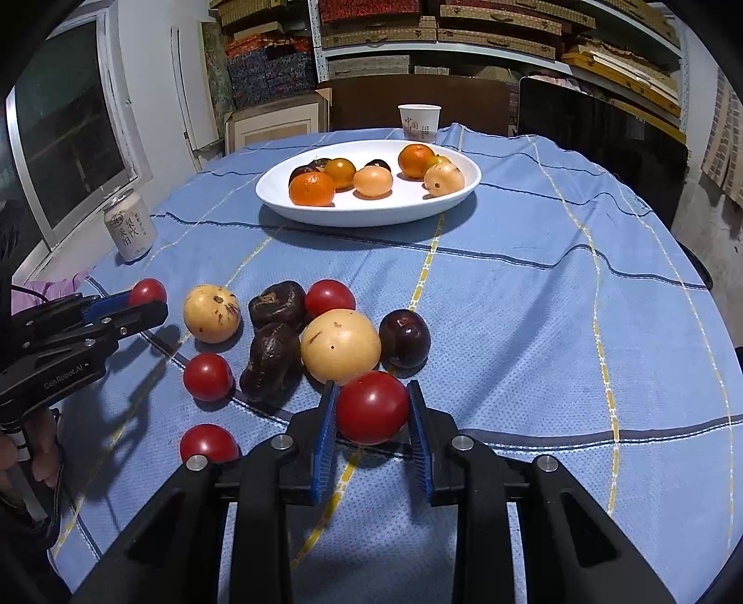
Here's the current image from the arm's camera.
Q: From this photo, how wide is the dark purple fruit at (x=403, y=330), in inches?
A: 1.0 in
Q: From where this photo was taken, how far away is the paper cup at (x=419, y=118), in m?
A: 0.382 m
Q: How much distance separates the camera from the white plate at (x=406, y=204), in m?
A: 0.211 m
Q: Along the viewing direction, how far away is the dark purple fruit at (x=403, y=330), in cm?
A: 14.7 cm
